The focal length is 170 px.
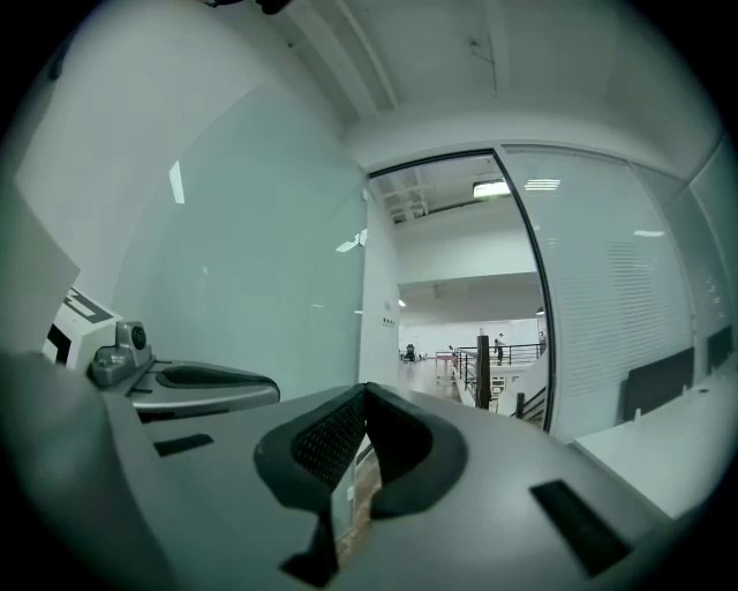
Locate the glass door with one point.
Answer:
(254, 254)

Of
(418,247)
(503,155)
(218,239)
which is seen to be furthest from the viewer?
(418,247)

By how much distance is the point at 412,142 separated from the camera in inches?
40.81

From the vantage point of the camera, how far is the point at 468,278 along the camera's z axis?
95.42 inches

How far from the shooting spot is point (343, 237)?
1104 mm

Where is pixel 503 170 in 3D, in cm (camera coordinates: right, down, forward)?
(79.1, -74.2, 74.0)

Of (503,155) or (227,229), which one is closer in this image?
(227,229)

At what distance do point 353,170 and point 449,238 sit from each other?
6.695ft

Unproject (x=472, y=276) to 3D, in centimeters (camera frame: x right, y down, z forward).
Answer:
(153.8, -29.3, 237.3)

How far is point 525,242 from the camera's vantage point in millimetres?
2046

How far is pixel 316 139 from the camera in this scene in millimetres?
1049

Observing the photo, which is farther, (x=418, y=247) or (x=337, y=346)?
(x=418, y=247)

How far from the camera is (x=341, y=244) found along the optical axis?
1.092 metres

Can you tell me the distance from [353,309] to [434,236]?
2434 mm

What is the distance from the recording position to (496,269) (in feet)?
7.329

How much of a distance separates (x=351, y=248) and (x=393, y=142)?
0.991 metres

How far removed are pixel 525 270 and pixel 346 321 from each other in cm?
268.9

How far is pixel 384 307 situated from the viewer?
81.29 inches
